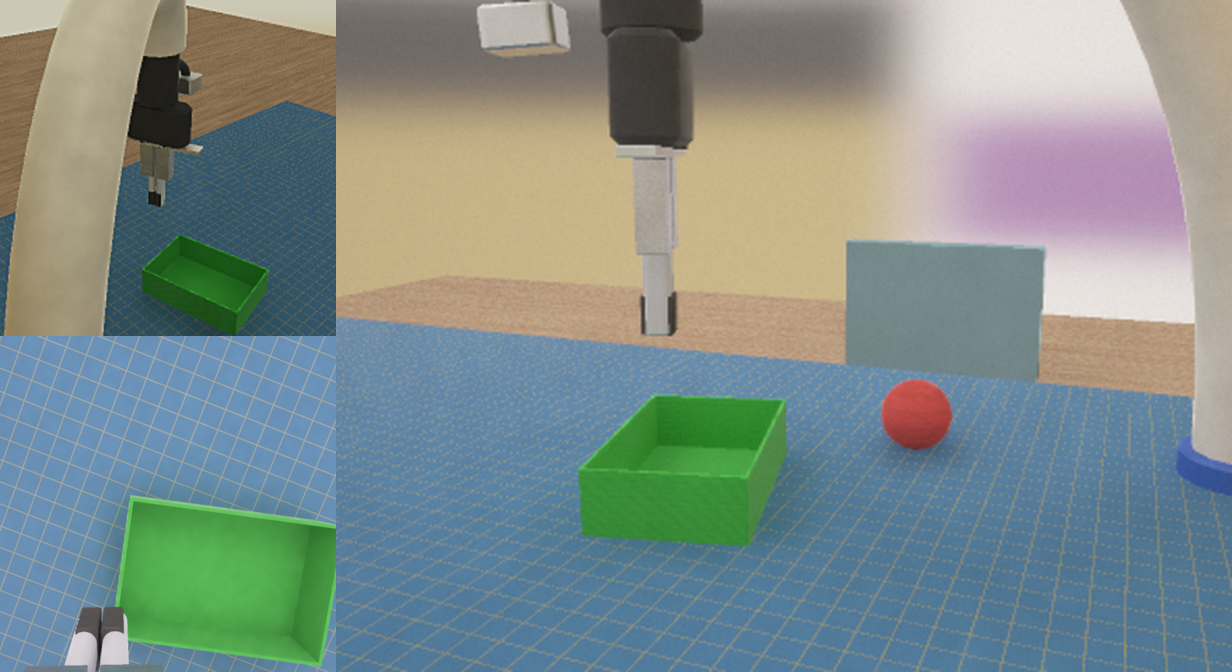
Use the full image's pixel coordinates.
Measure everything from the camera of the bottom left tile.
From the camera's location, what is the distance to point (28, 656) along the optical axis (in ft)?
0.947

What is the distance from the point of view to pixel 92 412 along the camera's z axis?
282 mm

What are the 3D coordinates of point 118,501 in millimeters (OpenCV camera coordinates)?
(-43, -2, 290)

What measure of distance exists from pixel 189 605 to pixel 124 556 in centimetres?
8.9

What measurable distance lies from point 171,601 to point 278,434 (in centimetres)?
17.2

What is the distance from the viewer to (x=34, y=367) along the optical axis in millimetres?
273

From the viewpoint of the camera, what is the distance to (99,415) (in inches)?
11.13

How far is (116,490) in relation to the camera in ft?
0.947

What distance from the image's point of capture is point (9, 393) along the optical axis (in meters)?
0.272

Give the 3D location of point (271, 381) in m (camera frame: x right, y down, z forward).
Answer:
(0.087, -0.105, 0.299)

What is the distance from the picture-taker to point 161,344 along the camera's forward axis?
0.936 ft

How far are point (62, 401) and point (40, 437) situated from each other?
3.6cm

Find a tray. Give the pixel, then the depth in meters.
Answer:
[228, 579], 0.303 meters

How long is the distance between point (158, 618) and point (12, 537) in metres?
0.149

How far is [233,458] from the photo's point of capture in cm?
30.0
